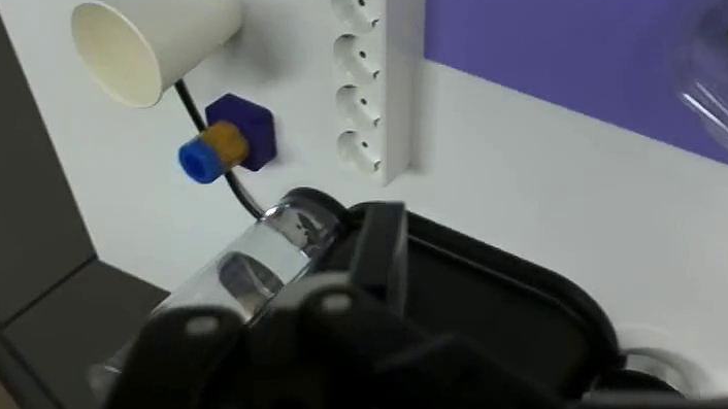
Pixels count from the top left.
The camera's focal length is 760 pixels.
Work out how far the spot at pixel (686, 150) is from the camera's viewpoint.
About 469 mm
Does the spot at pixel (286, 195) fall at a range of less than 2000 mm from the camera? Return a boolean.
True
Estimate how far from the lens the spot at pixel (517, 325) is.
About 597 mm
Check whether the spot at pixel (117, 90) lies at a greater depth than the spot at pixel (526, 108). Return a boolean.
True
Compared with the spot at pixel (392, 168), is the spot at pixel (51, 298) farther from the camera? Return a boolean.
True
